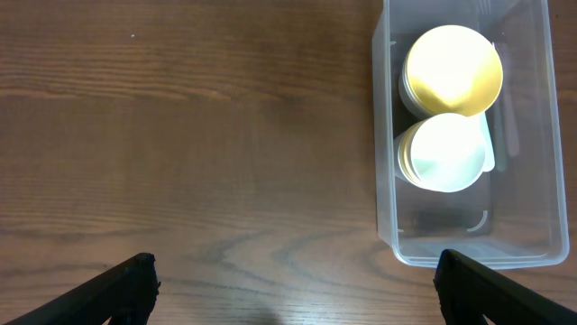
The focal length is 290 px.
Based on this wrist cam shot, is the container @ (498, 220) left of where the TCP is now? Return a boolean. false
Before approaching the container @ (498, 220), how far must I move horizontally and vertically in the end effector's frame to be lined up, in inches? right 11 in, then down 7 in
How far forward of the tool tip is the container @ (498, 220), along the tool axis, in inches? 10 in
